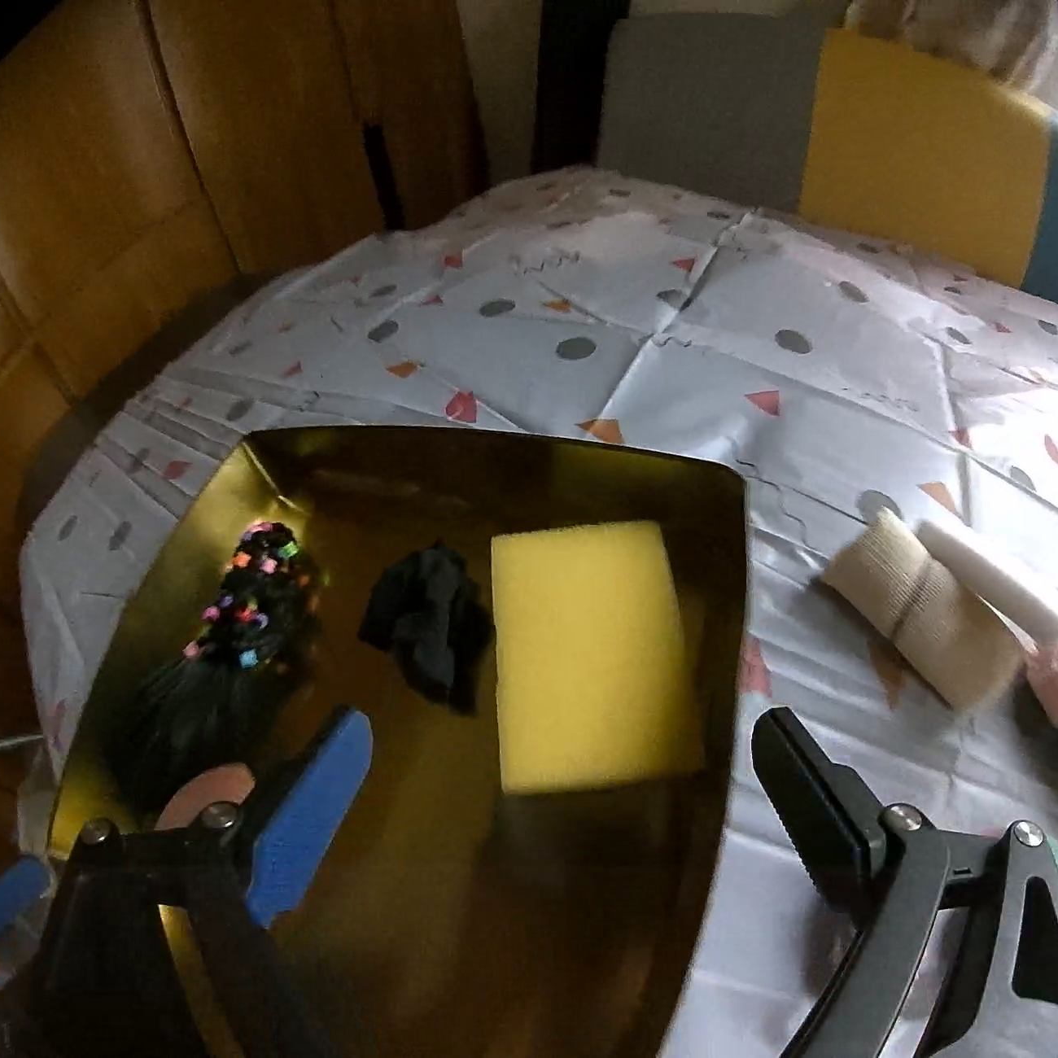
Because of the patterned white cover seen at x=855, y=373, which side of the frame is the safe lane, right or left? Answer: left
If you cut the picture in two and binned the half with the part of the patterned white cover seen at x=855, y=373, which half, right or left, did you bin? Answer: right
